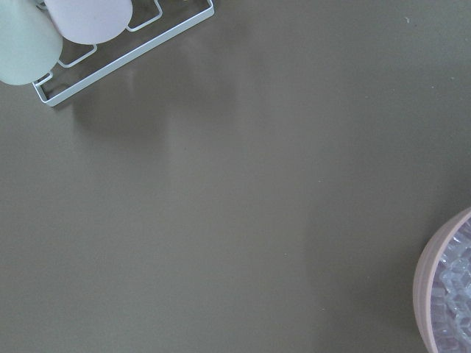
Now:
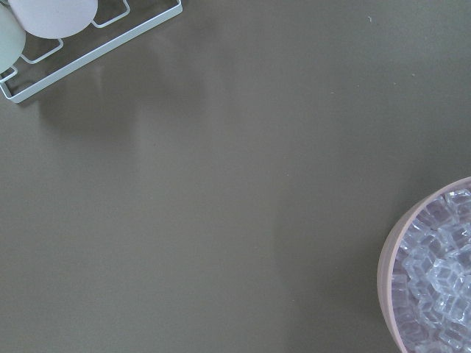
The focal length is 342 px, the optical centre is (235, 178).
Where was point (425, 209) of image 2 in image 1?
[466, 221]
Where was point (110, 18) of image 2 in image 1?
[142, 22]
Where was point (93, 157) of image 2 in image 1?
[125, 161]
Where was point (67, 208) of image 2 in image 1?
[99, 210]
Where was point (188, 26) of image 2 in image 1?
[219, 29]
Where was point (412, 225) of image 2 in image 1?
[452, 237]
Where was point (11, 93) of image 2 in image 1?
[46, 97]
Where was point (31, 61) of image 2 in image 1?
[66, 65]
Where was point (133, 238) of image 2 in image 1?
[163, 242]
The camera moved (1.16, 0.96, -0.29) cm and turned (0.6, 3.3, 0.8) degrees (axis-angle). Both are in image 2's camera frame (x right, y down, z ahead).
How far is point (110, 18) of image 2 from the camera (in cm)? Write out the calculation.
Match in image 1: (142, 22)
Lens distortion: small
Without the rotation = (142, 22) rotated by (-0.6, -3.3, -0.8) degrees = (119, 25)
Disparity in x = 119 − 110 = 9 px, too small to triangulate
Depth by eye ≈ 40.4 cm
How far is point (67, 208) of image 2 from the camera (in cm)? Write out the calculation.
Match in image 1: (99, 210)
Lens distortion: small
Without the rotation = (99, 210) rotated by (-0.6, -3.3, -0.8) degrees = (76, 217)
Disparity in x = 76 − 67 = 9 px, too small to triangulate
Depth by eye ≈ 37.8 cm
